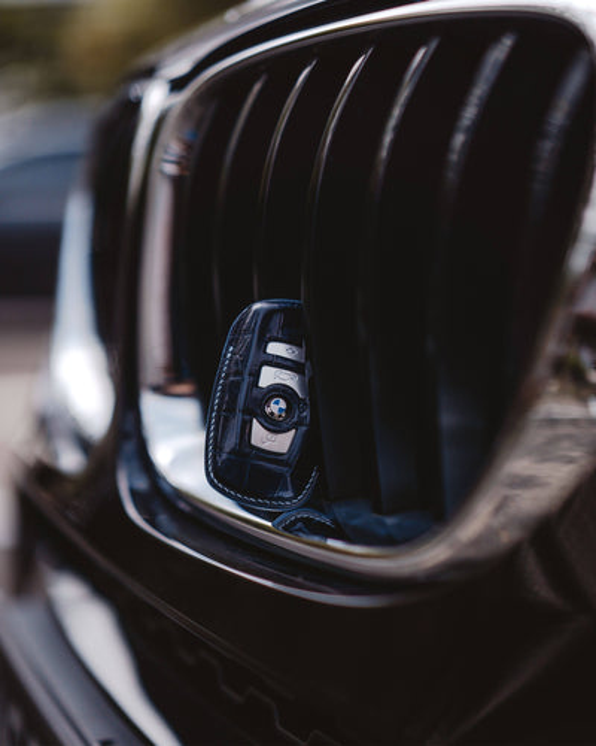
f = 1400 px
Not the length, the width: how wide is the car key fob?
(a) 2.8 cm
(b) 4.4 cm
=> (b)
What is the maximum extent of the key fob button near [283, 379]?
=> 2.0 cm.
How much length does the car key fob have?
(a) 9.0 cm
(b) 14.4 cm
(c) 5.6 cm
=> (a)
